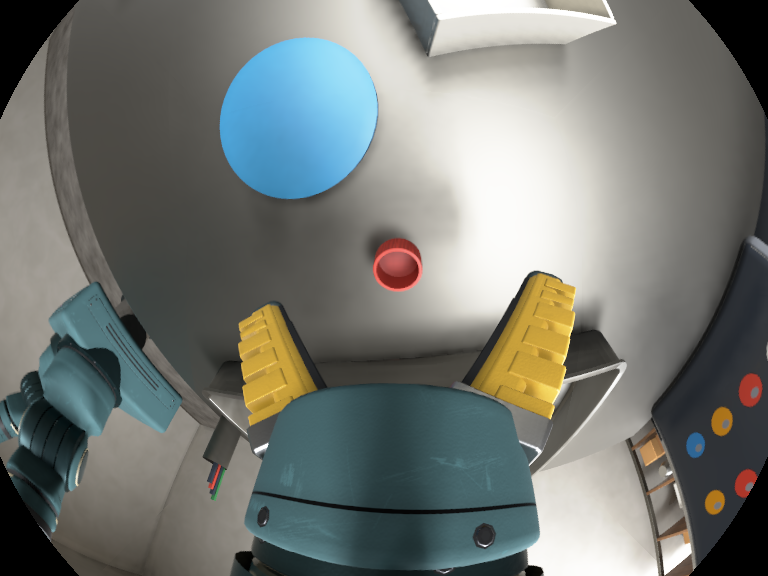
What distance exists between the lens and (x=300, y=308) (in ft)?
0.686

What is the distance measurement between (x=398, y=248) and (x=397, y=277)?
33 mm

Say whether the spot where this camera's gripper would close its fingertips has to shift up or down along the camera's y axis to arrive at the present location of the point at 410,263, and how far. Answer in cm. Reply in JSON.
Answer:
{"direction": "up", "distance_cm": 2.9}

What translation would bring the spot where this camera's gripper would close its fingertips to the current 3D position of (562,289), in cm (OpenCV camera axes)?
(6.1, -1.1, -3.6)

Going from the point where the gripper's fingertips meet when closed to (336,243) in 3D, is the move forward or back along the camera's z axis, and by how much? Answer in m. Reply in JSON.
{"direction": "forward", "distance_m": 0.056}

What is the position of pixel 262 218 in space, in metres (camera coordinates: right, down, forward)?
(-0.089, -0.051, 0.166)

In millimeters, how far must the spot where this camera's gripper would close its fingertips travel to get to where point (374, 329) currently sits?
102

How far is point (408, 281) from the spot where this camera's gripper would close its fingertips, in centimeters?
5.8

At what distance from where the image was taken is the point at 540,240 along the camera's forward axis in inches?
6.23

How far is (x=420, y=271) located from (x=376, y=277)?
0.095ft

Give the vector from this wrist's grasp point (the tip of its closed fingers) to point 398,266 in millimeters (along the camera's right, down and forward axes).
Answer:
(2, -27, 60)

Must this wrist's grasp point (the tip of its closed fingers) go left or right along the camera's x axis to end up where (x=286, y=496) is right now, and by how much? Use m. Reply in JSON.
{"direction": "left", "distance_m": 0.024}

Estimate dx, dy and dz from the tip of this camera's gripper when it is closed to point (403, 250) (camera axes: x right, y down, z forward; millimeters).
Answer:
(3, -35, 36)

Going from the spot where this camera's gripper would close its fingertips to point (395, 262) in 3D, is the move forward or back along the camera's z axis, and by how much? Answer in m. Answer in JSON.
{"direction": "forward", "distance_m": 0.059}

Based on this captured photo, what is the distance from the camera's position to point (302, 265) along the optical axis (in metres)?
0.186

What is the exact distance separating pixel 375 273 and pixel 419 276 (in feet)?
0.094

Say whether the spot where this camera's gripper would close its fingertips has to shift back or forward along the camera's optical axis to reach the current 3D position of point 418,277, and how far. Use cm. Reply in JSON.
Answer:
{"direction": "forward", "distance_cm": 4.6}

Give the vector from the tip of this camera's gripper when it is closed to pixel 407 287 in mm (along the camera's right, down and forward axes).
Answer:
(7, -12, 50)

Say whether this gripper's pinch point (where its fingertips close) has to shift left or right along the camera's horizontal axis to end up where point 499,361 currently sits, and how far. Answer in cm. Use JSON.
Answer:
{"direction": "right", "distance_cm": 2.3}

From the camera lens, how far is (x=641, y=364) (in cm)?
23.1
